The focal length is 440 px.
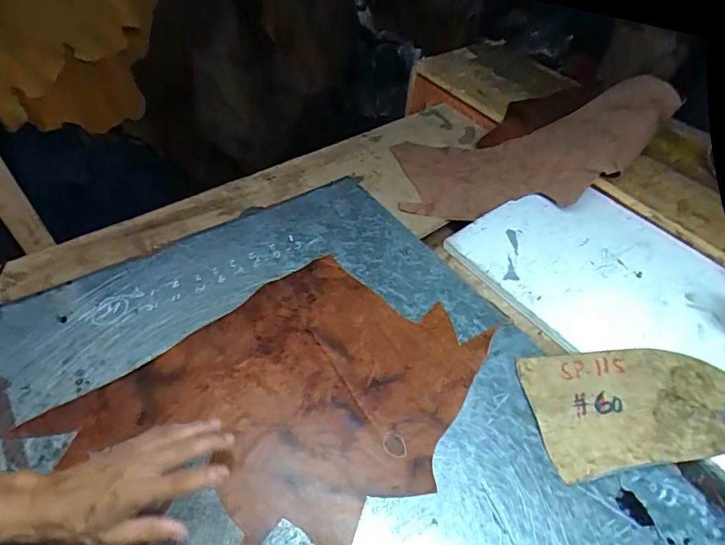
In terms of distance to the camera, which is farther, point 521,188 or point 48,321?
point 521,188

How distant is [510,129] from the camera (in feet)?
2.875

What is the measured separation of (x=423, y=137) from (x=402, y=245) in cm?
30.3

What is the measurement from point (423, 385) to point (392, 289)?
0.155 m

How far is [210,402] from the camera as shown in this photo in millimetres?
501

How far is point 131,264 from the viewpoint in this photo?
61.3cm

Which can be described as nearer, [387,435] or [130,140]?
[387,435]

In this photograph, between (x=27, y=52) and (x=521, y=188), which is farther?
(x=27, y=52)

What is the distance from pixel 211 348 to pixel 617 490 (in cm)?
50.0

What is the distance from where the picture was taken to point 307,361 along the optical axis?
547mm

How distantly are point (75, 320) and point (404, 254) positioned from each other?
45.8 cm

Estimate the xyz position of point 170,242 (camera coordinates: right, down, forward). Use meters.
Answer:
(-0.284, -0.045, 0.648)

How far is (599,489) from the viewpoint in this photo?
0.485m

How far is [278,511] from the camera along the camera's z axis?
17.18 inches

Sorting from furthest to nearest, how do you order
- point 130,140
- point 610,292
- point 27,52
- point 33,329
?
point 130,140, point 27,52, point 610,292, point 33,329

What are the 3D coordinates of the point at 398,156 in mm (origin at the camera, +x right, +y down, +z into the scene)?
(69, -226, 850)

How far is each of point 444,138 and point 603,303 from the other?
45.5 cm

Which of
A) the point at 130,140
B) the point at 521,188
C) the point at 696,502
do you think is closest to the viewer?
the point at 696,502

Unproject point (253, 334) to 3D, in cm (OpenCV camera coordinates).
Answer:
(-14.2, 8.0, 56.9)

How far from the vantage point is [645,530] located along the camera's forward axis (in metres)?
0.465

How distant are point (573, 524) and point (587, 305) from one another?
30.1 cm

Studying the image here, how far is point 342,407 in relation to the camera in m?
0.517

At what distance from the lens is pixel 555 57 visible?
2.402 m
